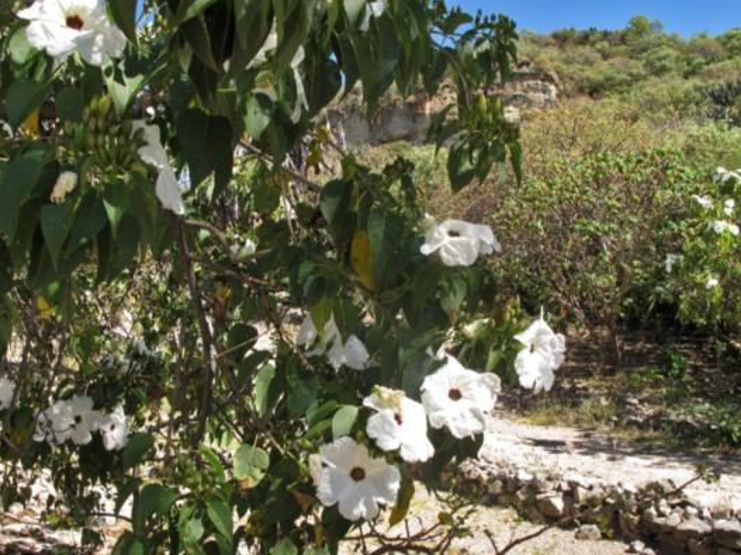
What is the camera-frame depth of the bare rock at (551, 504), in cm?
431.2
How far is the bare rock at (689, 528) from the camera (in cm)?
382.6
